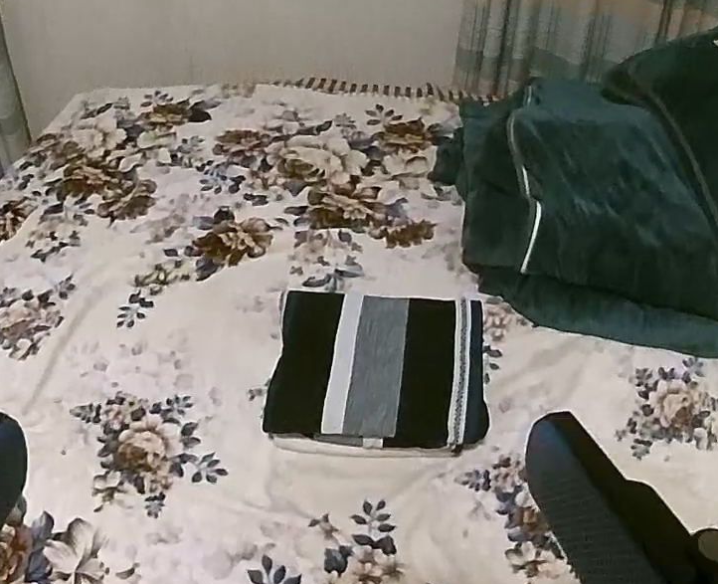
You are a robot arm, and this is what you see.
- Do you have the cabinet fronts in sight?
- no
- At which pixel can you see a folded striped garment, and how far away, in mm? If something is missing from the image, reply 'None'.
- 376,371, 814mm
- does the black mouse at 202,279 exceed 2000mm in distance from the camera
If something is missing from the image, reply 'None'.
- None
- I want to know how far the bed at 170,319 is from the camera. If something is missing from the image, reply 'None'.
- about 955mm
